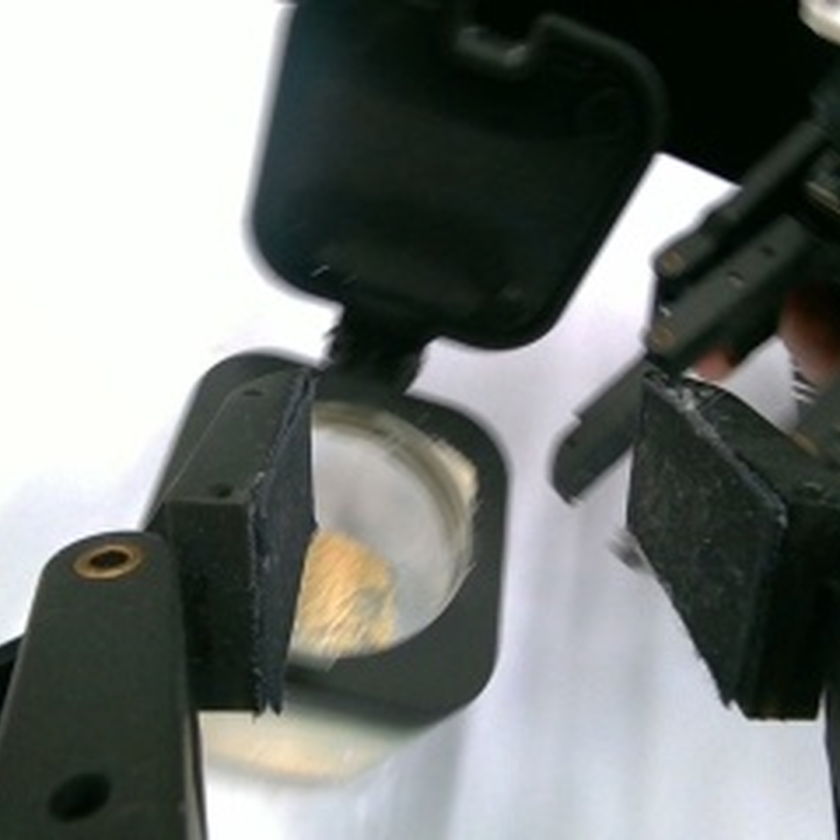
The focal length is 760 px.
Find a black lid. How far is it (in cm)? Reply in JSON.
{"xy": [463, 141], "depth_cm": 14.6}
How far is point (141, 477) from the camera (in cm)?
23.8
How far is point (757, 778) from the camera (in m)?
0.242
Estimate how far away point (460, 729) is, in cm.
22.5
